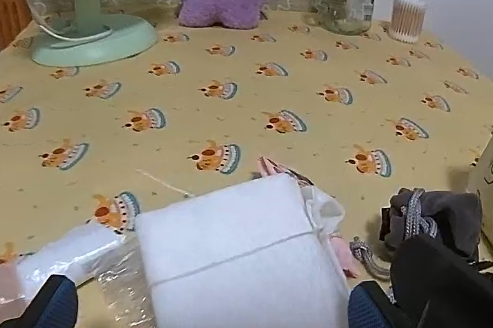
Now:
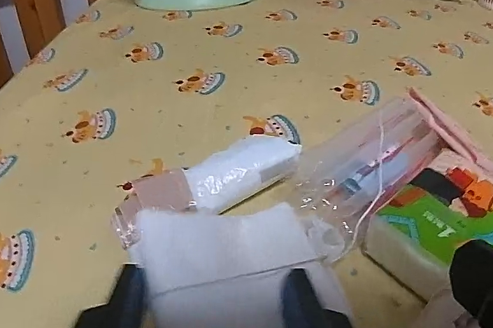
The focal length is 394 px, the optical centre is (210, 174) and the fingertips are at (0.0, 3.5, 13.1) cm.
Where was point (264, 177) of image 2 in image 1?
[87, 269]
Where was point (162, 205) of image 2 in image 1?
out of view
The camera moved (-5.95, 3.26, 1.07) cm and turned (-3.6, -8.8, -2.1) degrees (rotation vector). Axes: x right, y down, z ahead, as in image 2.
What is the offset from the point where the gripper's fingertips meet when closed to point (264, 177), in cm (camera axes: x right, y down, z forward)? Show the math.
Same point in image 1: (87, 269)
Lens distortion: small
Corrected for the turn = (87, 269) rotated by (3.6, 8.8, 2.1) degrees = (149, 237)
Disparity in x = 149 - 264 = -115 px
Pixels from centre = 149 - 210 = -61 px
Depth = (focal length × move right - pixels from centre × move ahead) / disparity = (394 × (-5.95) - (-61) × 1.07) / (-115) = (-2344.3 - (-65.27)) / (-115) = -2279.03 / (-115) = 19.8 cm
Right of the camera = (x - centre x) × depth / focal length = (264 - 210) × 19.8 / 394 = 2.7 cm
Down from the camera = (y - centre y) × depth / focal length = (177 - 174) × 19.8 / 394 = 0.2 cm
Offset = (right, down, depth) - fingertips = (2.7, 0.2, 19.8) - (0.0, 3.5, 13.1) = (2.7, -3.3, 6.7) cm
Between the fingers? no
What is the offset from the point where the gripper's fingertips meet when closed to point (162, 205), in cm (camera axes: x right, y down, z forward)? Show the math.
Same point in image 1: out of view, so can't triangulate
Depth by eye ≈ 17.2 cm
Right of the camera = (x - centre x) × depth / focal length = (162 - 210) × 17.2 / 394 = -2.1 cm
Down from the camera = (y - centre y) × depth / focal length = (205 - 174) × 17.2 / 394 = 1.4 cm
Offset = (right, down, depth) - fingertips = (-2.1, 1.4, 17.2) - (0.0, 3.5, 13.1) = (-2.1, -2.1, 4.1) cm
Between the fingers? no
